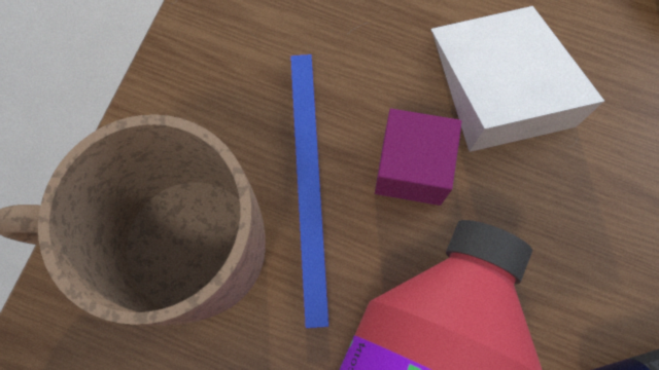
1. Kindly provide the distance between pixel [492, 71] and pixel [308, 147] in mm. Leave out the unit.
90
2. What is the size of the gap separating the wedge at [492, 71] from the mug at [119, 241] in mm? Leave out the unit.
98
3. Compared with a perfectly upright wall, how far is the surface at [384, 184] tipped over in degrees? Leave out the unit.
0
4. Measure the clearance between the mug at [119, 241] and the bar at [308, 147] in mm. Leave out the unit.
15
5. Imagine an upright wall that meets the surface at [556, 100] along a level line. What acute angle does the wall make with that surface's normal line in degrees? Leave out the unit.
26
